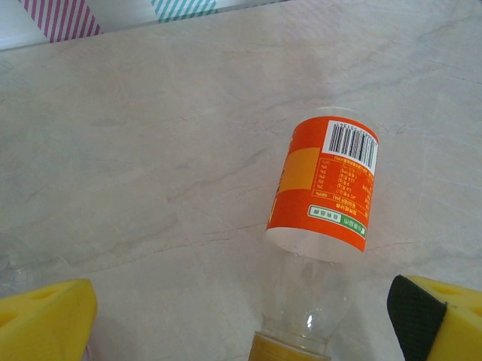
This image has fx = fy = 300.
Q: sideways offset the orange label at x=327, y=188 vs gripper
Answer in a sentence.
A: I need to move sideways to line up with the orange label at x=327, y=188, and the move is 4.7 cm right.
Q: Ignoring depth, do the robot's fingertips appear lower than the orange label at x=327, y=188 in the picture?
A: Yes.
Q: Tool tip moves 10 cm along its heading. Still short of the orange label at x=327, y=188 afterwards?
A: No.
